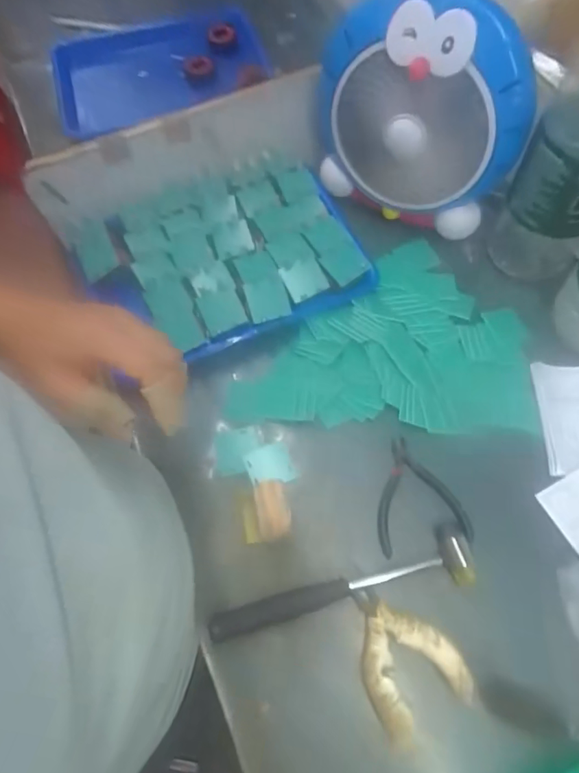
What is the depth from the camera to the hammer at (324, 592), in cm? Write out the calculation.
Edge pixels: (209, 622), (472, 558)
Real size parallel to the image plane: about 24.9 cm
Apparent size = sqrt((472 - 209)^2 + (622 - 558)^2) = 271 px
Focal length: about 490 px
Depth = focal length * real size / apparent size = 490 * 24.9 / 271 = 45.0 cm
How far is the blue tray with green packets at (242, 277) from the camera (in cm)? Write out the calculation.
Edge pixels: (95, 297), (335, 206)
Real size parallel to the image plane: about 31.5 cm
Apparent size = sqrt((335 - 95)^2 + (297 - 206)^2) = 257 px
Depth = focal length * real size / apparent size = 490 * 31.5 / 257 = 60.1 cm
